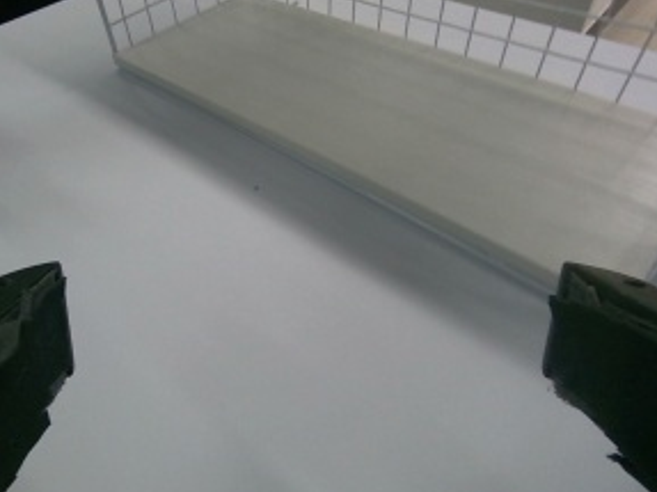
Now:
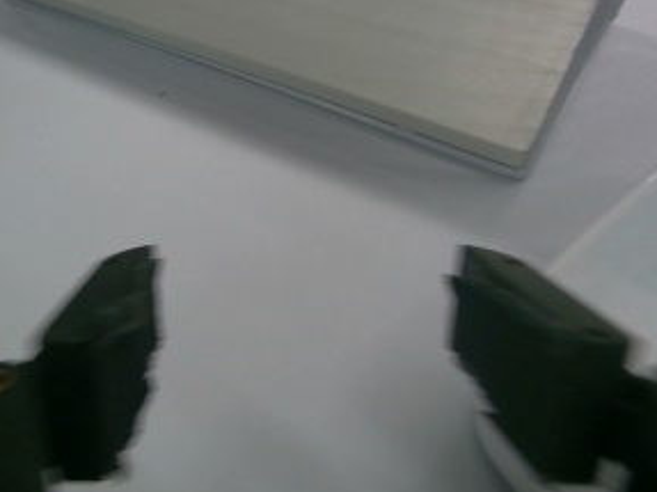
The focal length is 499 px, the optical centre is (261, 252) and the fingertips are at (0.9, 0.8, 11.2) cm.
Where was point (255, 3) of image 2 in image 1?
[354, 105]
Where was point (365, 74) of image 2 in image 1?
[460, 196]
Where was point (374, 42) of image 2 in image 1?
[471, 161]
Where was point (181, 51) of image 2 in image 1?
[280, 147]
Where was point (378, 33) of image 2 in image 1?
[476, 151]
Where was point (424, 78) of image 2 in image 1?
[520, 208]
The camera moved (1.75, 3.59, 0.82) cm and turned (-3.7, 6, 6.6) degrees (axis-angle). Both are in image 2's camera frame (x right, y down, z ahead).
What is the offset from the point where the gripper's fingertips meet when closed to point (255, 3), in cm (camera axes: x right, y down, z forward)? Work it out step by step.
In image 1: (354, 105)
Lens distortion: small
Without the rotation = (354, 105) rotated by (3.7, -6, -6.6) degrees = (283, 64)
Disparity in y = 64 - 3 = 61 px
Pixels from centre = 64 - 252 = -188 px
Depth = (focal length * move down - pixels from centre * move ahead) / disparity = (499 * 3.59 - (-188) * 0.82) / 61 = (1791.41 - (-154.16)) / 61 = 1945.57 / 61 = 31.9 cm
Right of the camera = (x - centre x) * depth / focal length = (255 - 261) * 31.9 / 499 = -0.4 cm
Down from the camera = (y - centre y) * depth / focal length = (3 - 252) * 31.9 / 499 = -15.9 cm
From the fingertips = (right, down, depth) - fingertips = (-0.4, -15.9, 31.9) - (0.9, 0.8, 11.2) = (-1.3, -16.7, 20.7) cm
Between the fingers? no
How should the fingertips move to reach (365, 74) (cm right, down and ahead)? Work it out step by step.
In image 1: (460, 196)
Lens distortion: small
Without the rotation = (460, 196) rotated by (3.7, -6, -6.6) degrees = (394, 147)
Disparity in y = 147 - 74 = 73 px
Pixels from centre = 147 - 252 = -105 px
Depth = (focal length * move down - pixels from centre * move ahead) / disparity = (499 * 3.59 - (-105) * 0.82) / 73 = (1791.41 - (-86.1)) / 73 = 1877.51 / 73 = 25.7 cm
Right of the camera = (x - centre x) * depth / focal length = (365 - 261) * 25.7 / 499 = 5.4 cm
Down from the camera = (y - centre y) * depth / focal length = (74 - 252) * 25.7 / 499 = -9.2 cm
From the fingertips = (right, down, depth) - fingertips = (5.4, -9.2, 25.7) - (0.9, 0.8, 11.2) = (4.5, -10.0, 14.5) cm
Between the fingers? no
